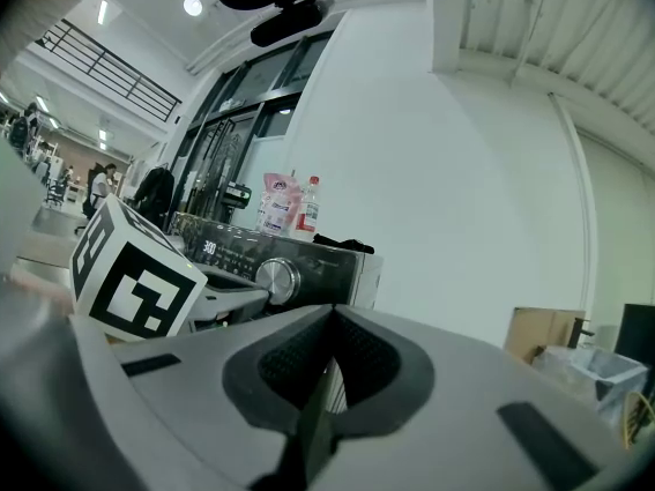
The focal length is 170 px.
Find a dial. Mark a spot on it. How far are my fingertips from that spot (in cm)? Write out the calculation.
Where the fingertips would meet: pixel (326, 305), depth: about 10.7 cm
Dial: pixel (275, 275), depth: about 23.1 cm
Ahead = object depth - fingertip depth = 23.1 - 10.7 = 12.4 cm
Right of the fingertips: about -7.9 cm
Down from the fingertips: about 1.9 cm
Total distance = sqrt(ahead^2 + right^2 + down^2) = sqrt(12.4^2 + (-7.9)^2 + 1.9^2) = 14.8 cm
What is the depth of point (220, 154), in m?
2.240
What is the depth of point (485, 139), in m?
0.865
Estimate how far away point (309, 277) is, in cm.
23.6
